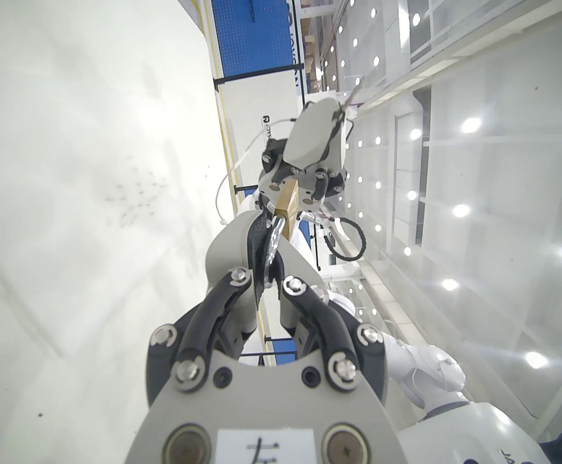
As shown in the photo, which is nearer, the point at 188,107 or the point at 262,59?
the point at 188,107

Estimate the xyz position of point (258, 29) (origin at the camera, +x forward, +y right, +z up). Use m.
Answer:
(2.344, -0.176, 2.383)

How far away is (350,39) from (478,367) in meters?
9.666

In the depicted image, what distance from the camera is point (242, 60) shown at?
248.0 centimetres

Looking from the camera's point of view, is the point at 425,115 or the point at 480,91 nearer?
the point at 480,91

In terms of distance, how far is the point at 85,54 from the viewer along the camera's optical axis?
175 mm

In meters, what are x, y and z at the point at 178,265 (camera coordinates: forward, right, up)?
(0.323, -0.148, -0.052)

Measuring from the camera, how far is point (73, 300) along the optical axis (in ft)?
0.529

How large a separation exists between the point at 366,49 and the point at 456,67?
268.2 cm

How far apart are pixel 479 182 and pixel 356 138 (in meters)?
4.120

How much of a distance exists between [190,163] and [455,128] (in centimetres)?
632.5

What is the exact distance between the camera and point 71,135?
164 mm

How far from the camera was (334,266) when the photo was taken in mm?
7115

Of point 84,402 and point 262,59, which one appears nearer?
point 84,402

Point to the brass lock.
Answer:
(286, 205)

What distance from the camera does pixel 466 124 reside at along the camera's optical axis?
4.259 meters

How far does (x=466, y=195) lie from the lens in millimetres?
4521

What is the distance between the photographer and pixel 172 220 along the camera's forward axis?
0.315m
